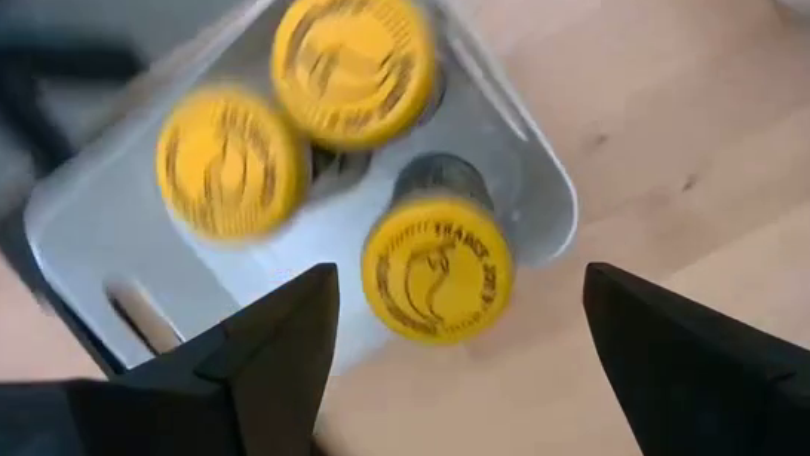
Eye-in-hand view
Which side of the yellow-lidded jar at (230, 149), right or left from the camera's view, can a gripper come in from sideways with no risk of bumping the yellow lid at (353, 46)?
Left
From the viewpoint of someone looking back toward the camera, is the yellow lid at (353, 46) left of the yellow-lidded jar at (230, 149)?
Yes
If y grows downward from the top of the photo, does the yellow lid at (353, 46) have a smaller y than the yellow-lidded jar at (230, 149)?
Yes
Sweeping your gaze down the frame from its upper edge, which would you notice first, the yellow-lidded jar at (230, 149) or the yellow lid at (353, 46)?
The yellow lid
